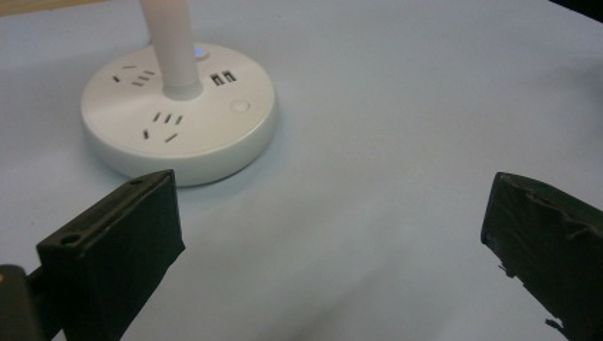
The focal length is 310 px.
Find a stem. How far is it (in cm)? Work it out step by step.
Location: (171, 43)
Edges: (155, 51), (193, 44)
Apparent size = √((193 - 155)² + (51 - 44)²) = 39 px
Real size ≈ 2.0 cm
Depth = focal length · real size / apparent size = 310 · 2.0 / 39 = 15.9 cm
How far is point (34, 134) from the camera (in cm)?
19.7
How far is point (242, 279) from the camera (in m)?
0.155
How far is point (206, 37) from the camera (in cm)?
29.0
